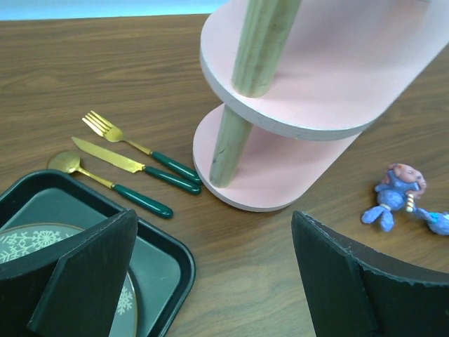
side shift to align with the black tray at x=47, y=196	Left 216 mm.
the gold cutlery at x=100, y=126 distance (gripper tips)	317 mm.
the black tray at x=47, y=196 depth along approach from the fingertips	121 mm.
